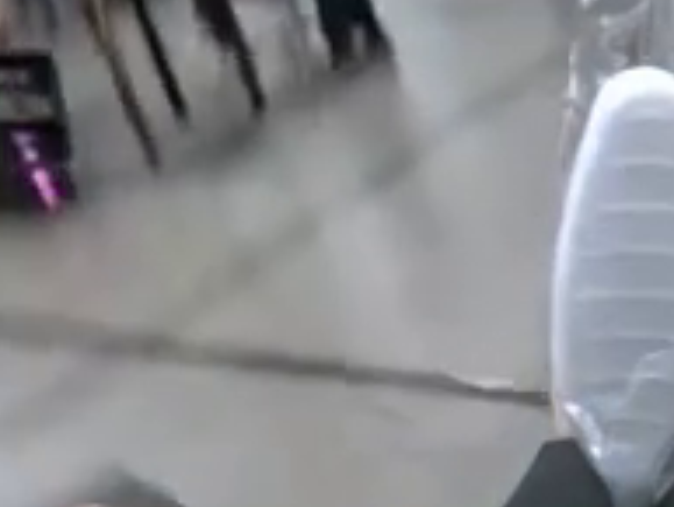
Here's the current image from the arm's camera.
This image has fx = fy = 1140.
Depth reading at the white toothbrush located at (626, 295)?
I'd estimate 0.3ft.
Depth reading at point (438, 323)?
I'd estimate 10.6ft.
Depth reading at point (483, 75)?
I'd estimate 17.9ft.
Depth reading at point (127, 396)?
I'd estimate 11.3ft.
